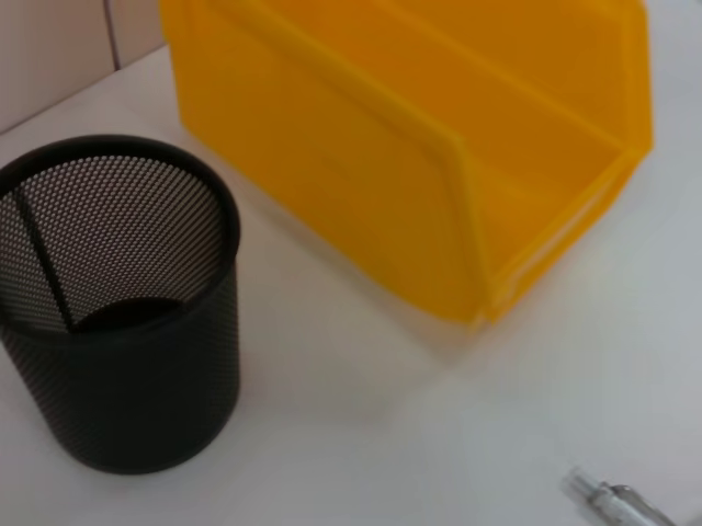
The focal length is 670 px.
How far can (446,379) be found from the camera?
30.4 centimetres

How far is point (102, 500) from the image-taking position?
0.841ft

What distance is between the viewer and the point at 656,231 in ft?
1.234

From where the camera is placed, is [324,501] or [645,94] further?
[645,94]

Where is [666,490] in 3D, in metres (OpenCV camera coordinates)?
(0.135, 0.095, 0.283)

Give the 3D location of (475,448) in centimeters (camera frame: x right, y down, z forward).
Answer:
(5.6, 7.8, 28.5)

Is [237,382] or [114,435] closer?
[114,435]

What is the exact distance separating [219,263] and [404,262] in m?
0.114

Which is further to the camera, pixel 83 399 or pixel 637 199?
pixel 637 199

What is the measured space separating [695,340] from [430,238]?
15.9cm

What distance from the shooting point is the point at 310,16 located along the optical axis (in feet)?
1.314

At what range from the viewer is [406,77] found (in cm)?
38.7

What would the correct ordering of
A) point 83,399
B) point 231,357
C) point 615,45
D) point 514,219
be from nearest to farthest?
1. point 83,399
2. point 231,357
3. point 615,45
4. point 514,219

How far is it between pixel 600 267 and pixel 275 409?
18.9 cm

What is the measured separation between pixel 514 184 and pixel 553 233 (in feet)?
0.309

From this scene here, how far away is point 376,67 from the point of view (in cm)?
39.8

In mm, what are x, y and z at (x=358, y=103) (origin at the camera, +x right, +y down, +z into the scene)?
(5, -61, 252)

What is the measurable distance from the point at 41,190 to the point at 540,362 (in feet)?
0.739

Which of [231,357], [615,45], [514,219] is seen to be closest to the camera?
[231,357]

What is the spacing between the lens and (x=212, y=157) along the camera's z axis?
372 mm

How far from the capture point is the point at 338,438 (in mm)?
281

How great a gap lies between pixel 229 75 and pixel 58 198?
106mm

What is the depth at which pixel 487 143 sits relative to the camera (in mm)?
372
